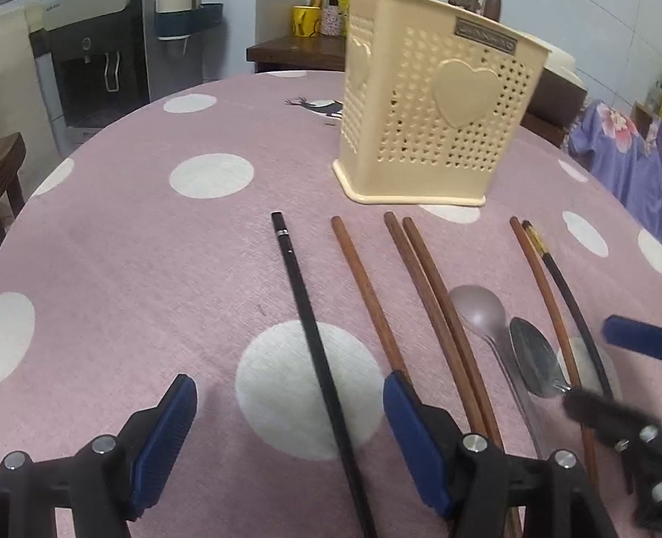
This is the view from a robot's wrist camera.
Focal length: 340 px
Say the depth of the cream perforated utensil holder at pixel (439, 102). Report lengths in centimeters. 19.3cm.
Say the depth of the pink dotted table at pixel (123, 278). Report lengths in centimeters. 17.0cm.
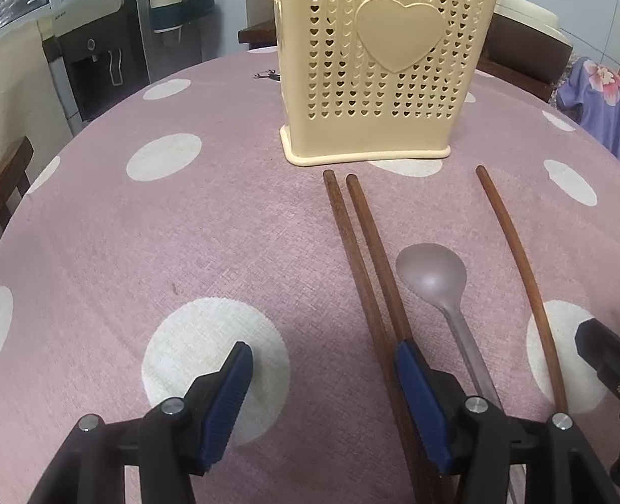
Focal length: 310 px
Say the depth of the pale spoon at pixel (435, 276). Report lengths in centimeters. 14.9cm.
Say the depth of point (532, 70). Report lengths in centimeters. 47.1cm.
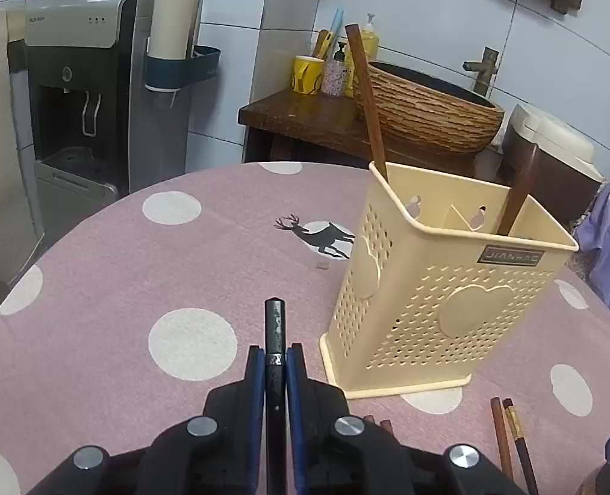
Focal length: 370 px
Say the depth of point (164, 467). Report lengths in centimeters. 6.1cm.
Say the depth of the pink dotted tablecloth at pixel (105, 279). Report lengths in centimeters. 29.5cm.
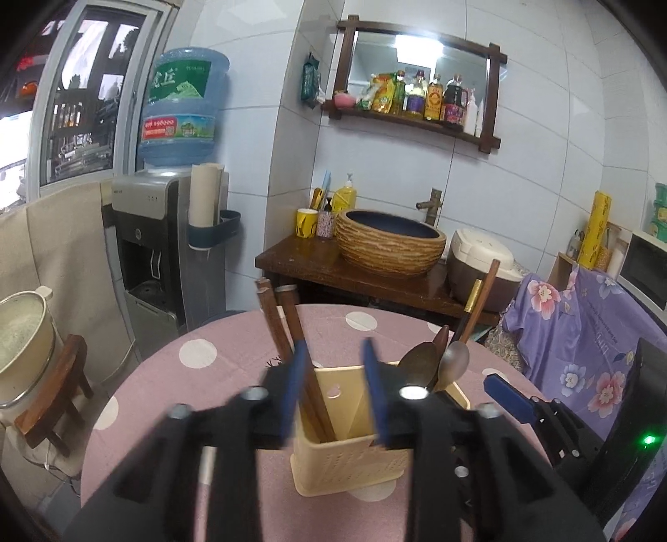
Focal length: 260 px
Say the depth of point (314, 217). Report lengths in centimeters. 100.4cm.
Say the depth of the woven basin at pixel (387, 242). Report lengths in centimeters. 69.6cm.
